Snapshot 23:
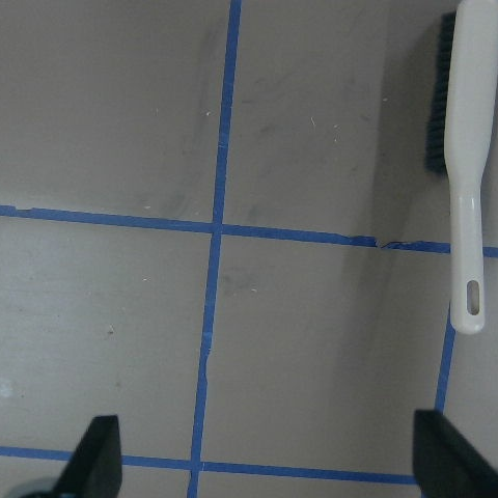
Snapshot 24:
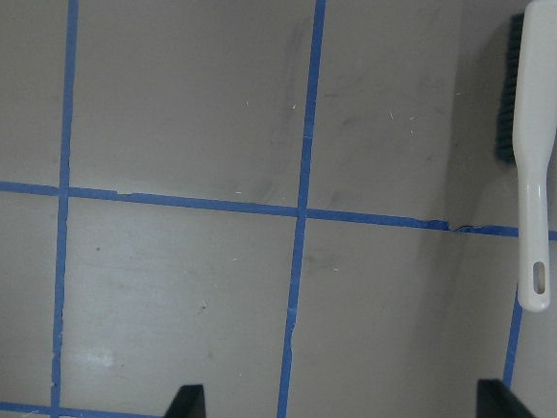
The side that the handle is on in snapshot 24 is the right.
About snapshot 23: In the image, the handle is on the right.
